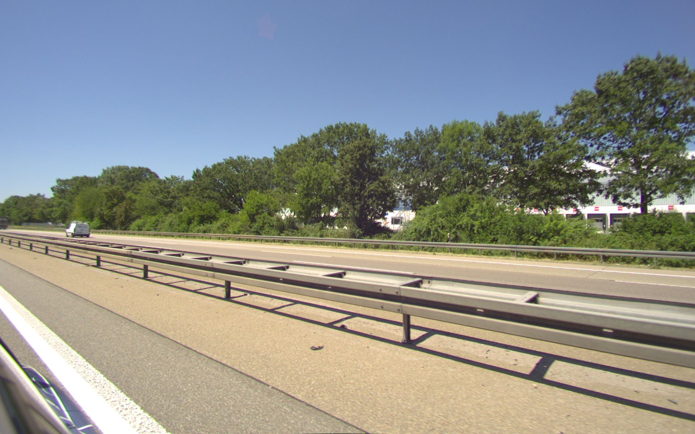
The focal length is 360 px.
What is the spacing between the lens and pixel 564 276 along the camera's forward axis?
11.8 m

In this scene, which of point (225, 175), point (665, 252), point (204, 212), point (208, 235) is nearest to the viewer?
point (665, 252)

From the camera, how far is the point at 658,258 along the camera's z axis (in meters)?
16.6

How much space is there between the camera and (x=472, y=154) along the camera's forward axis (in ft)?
122

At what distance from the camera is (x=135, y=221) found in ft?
229

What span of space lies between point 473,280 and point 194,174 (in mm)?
64804

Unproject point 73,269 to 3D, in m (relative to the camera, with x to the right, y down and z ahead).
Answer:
(-8.69, 1.69, 11.68)

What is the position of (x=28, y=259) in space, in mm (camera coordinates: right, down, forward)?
(-13038, 1791, 15026)

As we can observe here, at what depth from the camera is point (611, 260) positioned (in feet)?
63.1

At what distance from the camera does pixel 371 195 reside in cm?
3060

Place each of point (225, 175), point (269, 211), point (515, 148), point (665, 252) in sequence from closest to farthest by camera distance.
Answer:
1. point (665, 252)
2. point (515, 148)
3. point (269, 211)
4. point (225, 175)

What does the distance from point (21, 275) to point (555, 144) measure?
140 ft

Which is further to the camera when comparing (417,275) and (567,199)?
(567,199)

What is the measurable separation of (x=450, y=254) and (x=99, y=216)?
251ft

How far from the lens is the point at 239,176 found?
63.3m

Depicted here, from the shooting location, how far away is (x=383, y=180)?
100.0ft

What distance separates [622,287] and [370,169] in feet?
73.5

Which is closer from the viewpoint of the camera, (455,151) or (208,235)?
(455,151)

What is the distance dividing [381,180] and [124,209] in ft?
194

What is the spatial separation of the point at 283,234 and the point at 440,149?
19.2 m

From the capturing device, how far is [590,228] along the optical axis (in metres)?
22.0

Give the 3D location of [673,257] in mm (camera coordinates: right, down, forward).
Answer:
(14623, 1786, 15939)

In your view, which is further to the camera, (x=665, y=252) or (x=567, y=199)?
(x=567, y=199)
